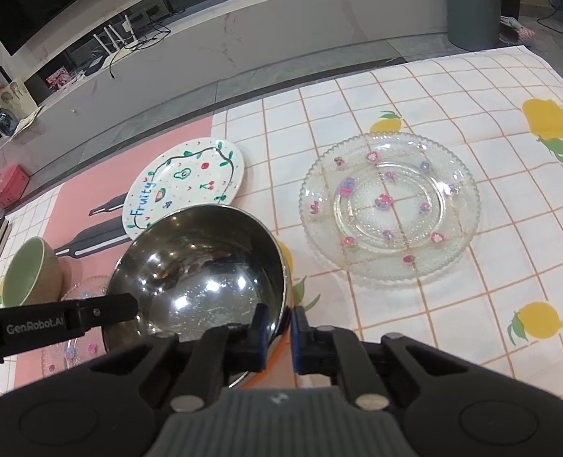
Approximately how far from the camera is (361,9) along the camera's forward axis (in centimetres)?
105.5

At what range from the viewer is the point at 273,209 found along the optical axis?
279 millimetres

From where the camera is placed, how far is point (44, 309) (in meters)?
0.10

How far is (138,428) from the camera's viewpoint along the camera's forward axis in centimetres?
4.4

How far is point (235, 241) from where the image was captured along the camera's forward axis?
0.19 meters

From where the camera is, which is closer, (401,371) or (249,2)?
(401,371)

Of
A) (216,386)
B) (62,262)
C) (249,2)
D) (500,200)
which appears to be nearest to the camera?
(216,386)

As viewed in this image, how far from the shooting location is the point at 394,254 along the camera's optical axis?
22.4 cm

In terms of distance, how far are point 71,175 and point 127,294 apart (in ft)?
4.82

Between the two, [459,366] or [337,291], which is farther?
[337,291]

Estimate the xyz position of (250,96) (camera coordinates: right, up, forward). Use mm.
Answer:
(-120, 510, 1145)

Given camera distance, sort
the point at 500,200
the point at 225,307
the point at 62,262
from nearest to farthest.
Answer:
the point at 225,307 < the point at 500,200 < the point at 62,262

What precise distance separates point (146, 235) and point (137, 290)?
0.117ft

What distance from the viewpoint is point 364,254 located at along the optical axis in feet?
0.76

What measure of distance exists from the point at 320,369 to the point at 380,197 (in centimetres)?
19.2

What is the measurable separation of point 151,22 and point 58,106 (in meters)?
0.62

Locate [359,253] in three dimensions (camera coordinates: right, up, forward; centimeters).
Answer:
(5.9, -1.8, 23.3)

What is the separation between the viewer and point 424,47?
1.08 metres

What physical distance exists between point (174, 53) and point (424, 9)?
110.9 cm

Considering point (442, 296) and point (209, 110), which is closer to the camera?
point (442, 296)

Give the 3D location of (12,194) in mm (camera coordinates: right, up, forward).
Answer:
(-1598, 217, 1357)

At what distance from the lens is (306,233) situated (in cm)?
25.5

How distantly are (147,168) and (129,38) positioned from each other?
4.292ft
